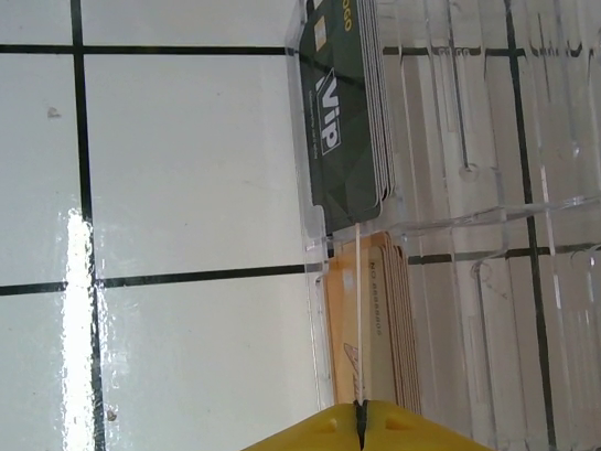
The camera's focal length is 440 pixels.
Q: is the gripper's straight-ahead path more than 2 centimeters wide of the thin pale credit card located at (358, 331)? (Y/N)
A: N
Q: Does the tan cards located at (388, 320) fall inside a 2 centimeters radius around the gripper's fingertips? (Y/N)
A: N
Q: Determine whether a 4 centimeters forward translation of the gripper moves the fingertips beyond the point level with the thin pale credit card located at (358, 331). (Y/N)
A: N
